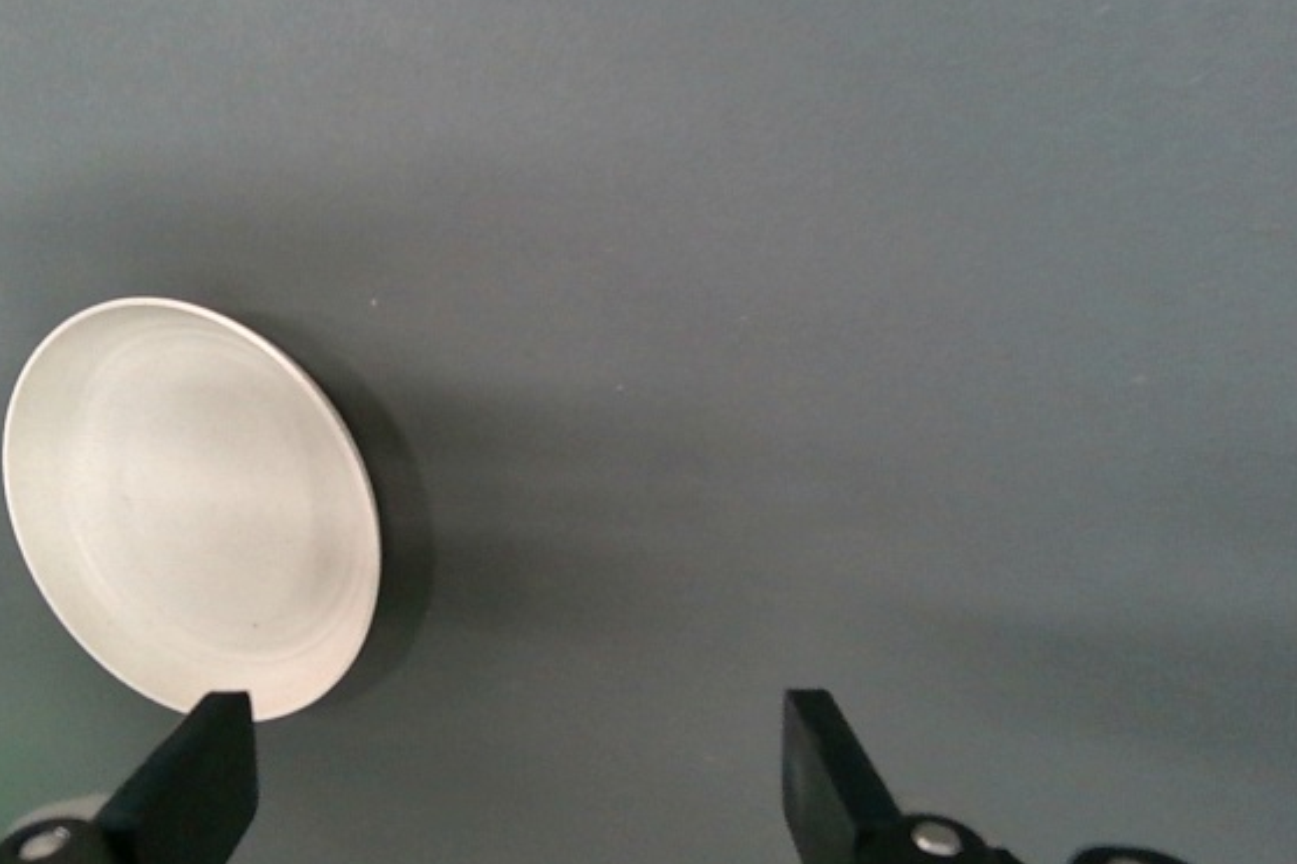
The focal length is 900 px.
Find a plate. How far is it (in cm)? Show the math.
Position in the image: (189, 494)
Edges: (34, 351), (347, 664)
Size in the image = √((347 − 34)² + (664 − 351)²) = 443 px
Physical size ≈ 19.5 cm
Depth = focal length × physical size ÷ size in the image = 900 × 19.5 ÷ 443 = 39.6 cm
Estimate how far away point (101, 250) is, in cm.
40.7
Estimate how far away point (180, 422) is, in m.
0.409
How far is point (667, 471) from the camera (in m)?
0.354
